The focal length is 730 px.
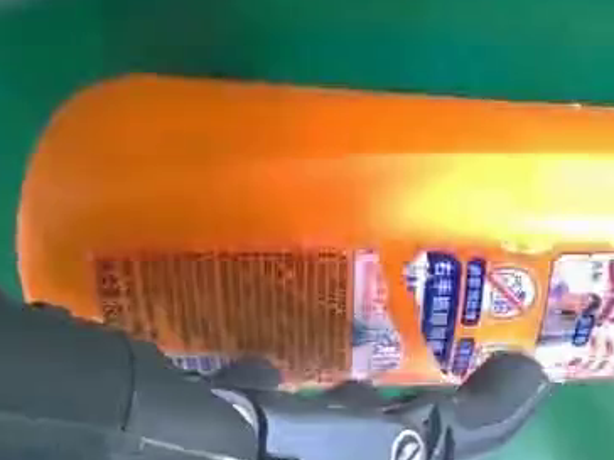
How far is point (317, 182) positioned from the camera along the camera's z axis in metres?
0.172

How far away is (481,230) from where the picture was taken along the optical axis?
6.93 inches

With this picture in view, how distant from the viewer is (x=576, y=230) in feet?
0.588

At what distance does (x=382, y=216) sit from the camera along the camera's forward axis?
174 mm

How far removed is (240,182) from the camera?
0.563 ft

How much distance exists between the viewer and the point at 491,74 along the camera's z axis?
0.721ft

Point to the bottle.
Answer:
(523,226)

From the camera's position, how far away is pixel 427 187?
0.571 feet
